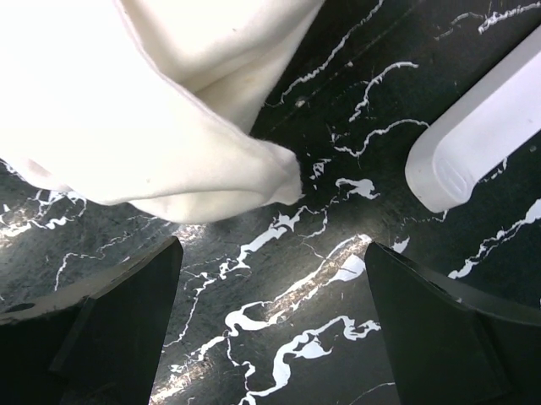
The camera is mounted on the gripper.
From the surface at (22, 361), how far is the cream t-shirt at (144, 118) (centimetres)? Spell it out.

Eight centimetres

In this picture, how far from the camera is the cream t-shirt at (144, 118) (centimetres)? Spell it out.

Eleven centimetres

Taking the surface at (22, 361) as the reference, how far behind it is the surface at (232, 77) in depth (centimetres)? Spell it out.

Nine centimetres

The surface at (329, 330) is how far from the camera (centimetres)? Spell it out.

Twenty centimetres

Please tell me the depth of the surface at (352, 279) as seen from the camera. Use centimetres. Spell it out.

Nineteen centimetres

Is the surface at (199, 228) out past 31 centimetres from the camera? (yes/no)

No

